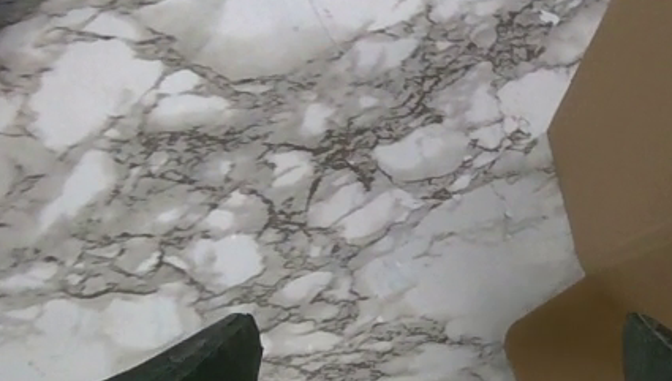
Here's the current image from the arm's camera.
- Please tell me the depth of pixel column 468, row 309 as seen from the camera.
Options: 28 cm | 20 cm
- 28 cm
- Please tell me the depth of pixel column 508, row 351 as seen from the camera.
Options: 85 cm | 48 cm | 27 cm
- 27 cm
- Please tell me the depth of pixel column 163, row 105 as seen from the camera.
Options: 117 cm | 61 cm | 32 cm | 16 cm
- 32 cm
- Please tell me the depth of pixel column 630, row 52 as seen from the camera.
Options: 9 cm | 17 cm | 59 cm | 32 cm
- 17 cm
- Please tell me the depth of pixel column 601, row 78 as seen from the camera.
Options: 31 cm | 19 cm
- 19 cm
- Please tell me the depth of pixel column 103, row 117 as seen from the camera.
Options: 51 cm | 32 cm | 20 cm
- 32 cm
- Estimate the distance from the camera to pixel column 402, row 113.
Options: 30 cm | 16 cm
- 30 cm
- How long would a straight line from pixel column 468, row 309 to pixel column 103, row 117 be?
Options: 9 cm | 18 cm
- 18 cm
